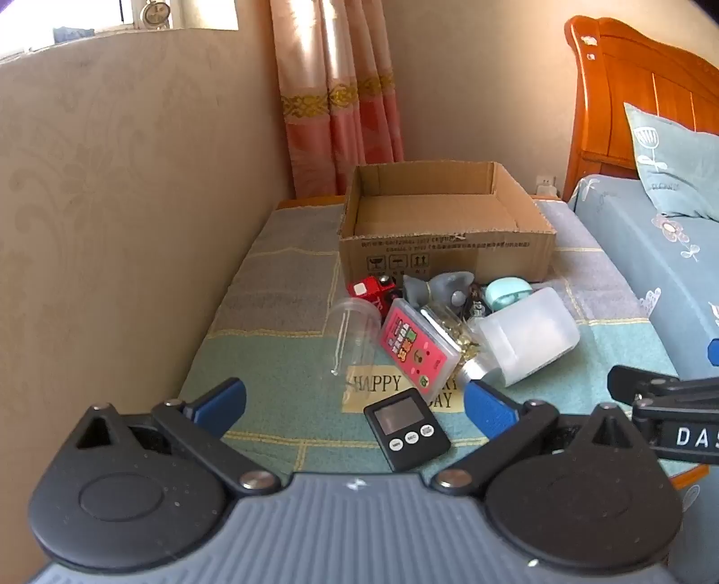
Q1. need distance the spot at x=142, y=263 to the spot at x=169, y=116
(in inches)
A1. About 7 in, straight-line.

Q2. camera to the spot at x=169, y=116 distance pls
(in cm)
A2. Roughly 29 cm.

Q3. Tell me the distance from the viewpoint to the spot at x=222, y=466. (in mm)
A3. 64 mm or so.

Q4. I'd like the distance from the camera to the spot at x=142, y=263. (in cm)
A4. Looks like 28 cm.

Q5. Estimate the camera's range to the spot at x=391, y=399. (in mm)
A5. 283 mm, roughly.

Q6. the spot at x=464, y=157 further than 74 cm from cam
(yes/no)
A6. yes

